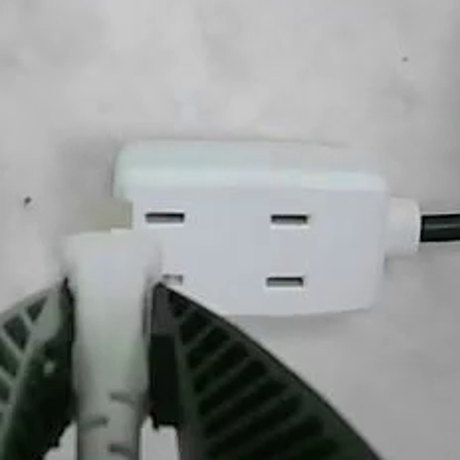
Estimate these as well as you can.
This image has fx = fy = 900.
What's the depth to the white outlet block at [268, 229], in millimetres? 158
